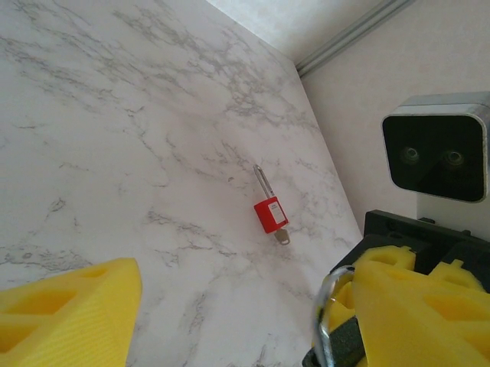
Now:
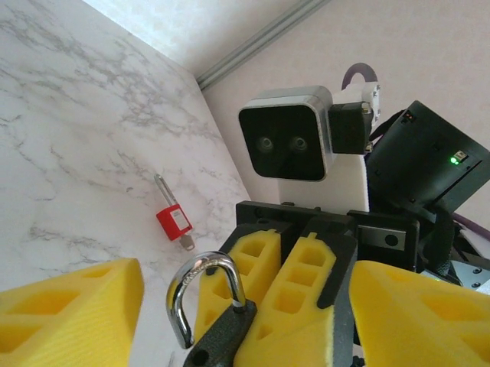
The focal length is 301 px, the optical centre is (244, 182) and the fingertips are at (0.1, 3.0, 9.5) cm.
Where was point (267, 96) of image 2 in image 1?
[420, 103]
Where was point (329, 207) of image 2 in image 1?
[481, 233]
